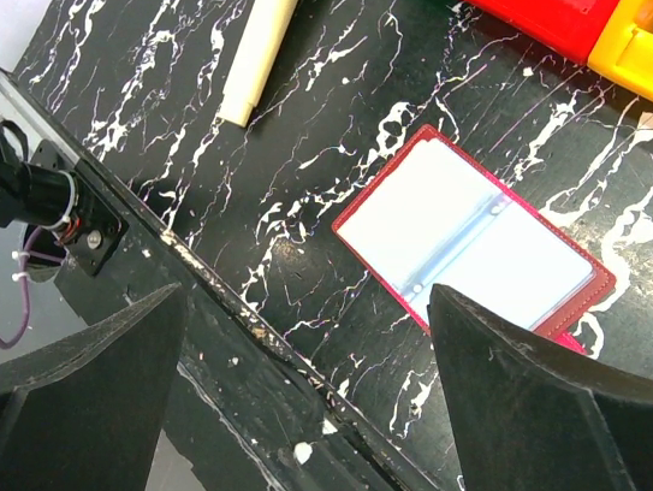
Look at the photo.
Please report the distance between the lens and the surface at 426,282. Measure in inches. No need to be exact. 13
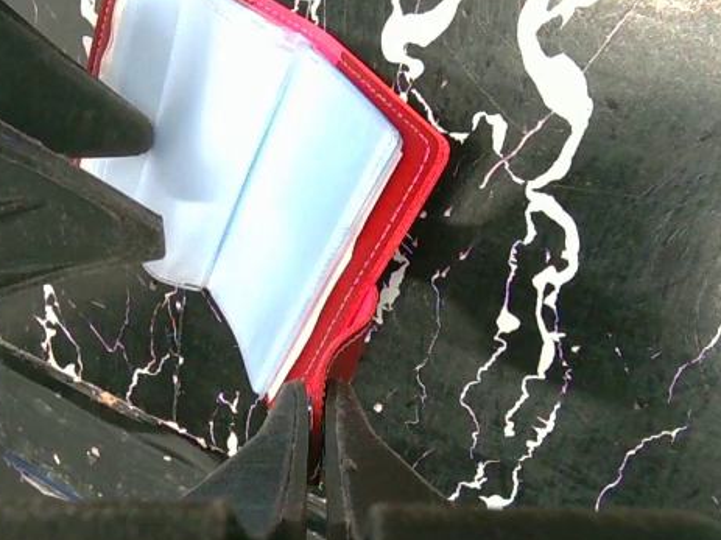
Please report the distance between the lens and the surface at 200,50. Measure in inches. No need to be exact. 8
